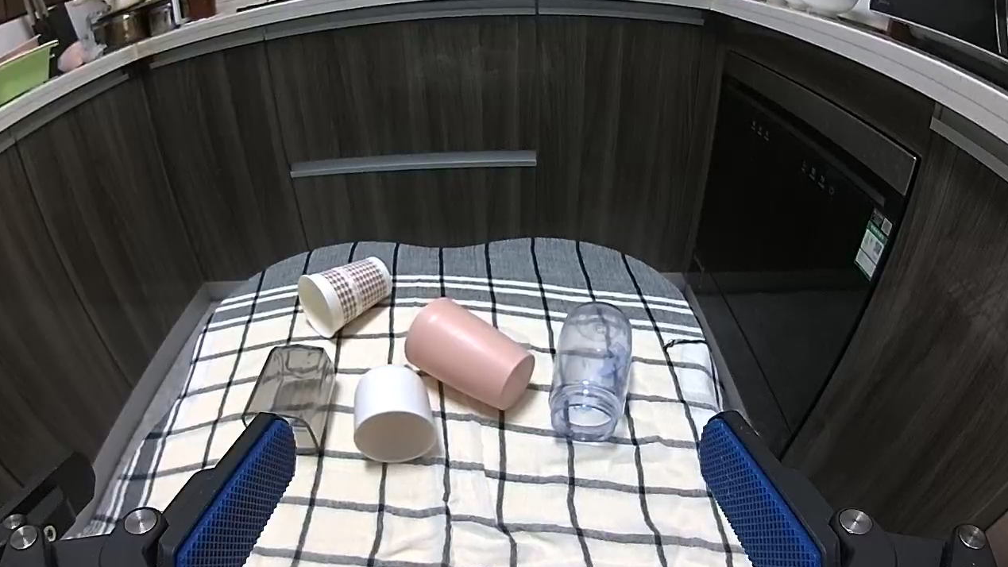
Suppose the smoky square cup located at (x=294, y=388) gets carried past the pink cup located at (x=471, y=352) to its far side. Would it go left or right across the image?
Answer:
right
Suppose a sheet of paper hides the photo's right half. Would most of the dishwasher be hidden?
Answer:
yes
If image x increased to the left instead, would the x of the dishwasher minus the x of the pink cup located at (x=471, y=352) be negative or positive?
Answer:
negative
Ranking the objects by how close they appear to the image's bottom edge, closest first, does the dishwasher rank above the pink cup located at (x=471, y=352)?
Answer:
no
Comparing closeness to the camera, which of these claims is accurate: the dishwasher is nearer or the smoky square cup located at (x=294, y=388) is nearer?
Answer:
the smoky square cup is nearer
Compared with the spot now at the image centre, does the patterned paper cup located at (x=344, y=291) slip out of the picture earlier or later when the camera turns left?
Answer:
later
